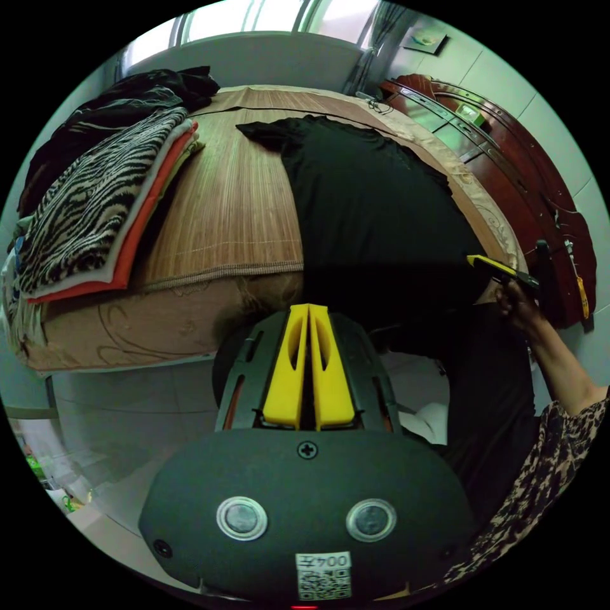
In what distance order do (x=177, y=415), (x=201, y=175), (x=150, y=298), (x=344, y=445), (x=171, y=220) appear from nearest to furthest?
1. (x=344, y=445)
2. (x=150, y=298)
3. (x=171, y=220)
4. (x=201, y=175)
5. (x=177, y=415)

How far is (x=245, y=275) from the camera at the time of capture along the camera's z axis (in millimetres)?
217

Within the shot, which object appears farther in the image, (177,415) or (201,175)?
(177,415)

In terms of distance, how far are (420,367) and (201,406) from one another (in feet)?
3.807

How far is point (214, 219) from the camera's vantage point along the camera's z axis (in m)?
0.230

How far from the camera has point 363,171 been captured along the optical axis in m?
0.351

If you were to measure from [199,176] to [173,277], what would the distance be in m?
0.235

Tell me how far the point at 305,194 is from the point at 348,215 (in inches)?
3.36

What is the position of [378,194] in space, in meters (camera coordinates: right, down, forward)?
(0.154, -0.254, 0.326)

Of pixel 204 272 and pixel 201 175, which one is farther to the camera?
pixel 201 175

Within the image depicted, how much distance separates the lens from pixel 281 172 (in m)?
0.298

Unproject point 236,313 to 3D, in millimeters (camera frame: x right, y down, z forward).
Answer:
(-100, 3, 242)

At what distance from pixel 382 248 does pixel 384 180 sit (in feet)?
0.827

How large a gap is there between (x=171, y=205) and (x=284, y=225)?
0.702 ft

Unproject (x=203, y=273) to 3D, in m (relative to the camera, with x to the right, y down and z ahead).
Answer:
(-0.133, -0.048, 0.203)

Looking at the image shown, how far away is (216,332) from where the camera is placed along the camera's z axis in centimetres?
25.7

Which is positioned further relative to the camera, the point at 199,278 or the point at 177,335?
the point at 177,335

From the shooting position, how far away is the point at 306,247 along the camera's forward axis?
243 millimetres

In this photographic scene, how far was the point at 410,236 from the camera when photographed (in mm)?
300

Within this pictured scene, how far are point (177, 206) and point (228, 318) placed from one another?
22.0 centimetres

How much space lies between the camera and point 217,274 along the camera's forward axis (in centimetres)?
20.4

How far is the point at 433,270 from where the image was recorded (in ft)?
0.966

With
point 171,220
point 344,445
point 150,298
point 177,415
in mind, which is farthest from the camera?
point 177,415
